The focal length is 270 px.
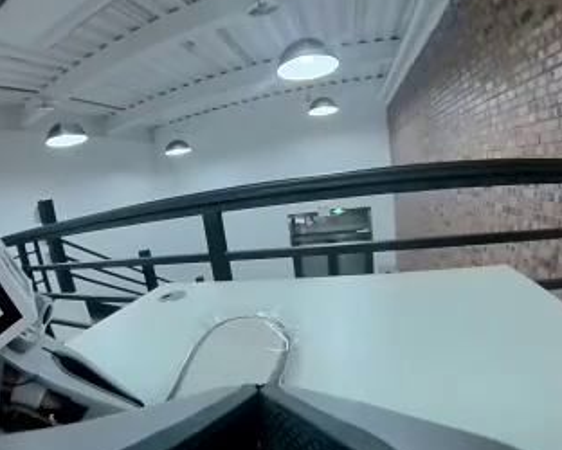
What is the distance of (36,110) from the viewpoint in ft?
9.859

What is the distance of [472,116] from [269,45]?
9.619 feet

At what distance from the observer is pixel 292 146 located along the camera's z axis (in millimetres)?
5634

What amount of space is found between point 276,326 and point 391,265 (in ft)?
20.328

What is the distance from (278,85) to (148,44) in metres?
3.047

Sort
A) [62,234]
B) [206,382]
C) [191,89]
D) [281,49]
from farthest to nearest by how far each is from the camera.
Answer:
[191,89], [281,49], [62,234], [206,382]

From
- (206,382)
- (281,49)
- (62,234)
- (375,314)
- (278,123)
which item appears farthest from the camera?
(278,123)

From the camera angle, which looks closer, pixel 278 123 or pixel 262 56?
pixel 262 56

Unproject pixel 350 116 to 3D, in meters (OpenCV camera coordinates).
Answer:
(1.434, -2.252, 5.424)

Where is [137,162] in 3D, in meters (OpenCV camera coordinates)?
(-3.100, -1.410, 5.452)

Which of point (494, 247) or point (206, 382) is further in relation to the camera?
point (494, 247)

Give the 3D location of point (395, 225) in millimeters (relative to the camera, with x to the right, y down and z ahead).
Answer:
(2568, -6, 5919)

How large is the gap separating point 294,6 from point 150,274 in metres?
4.521

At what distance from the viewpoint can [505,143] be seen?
4.996ft

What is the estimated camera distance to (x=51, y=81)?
284.4cm

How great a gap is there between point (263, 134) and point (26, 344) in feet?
19.323

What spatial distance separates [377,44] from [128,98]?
166.43 inches

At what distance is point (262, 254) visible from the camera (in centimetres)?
94.7

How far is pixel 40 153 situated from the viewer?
3.418 metres

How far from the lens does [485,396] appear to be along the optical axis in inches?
7.48

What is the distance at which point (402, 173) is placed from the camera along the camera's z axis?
0.774m

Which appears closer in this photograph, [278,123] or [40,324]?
[40,324]

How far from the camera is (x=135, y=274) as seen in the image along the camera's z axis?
174.69 inches
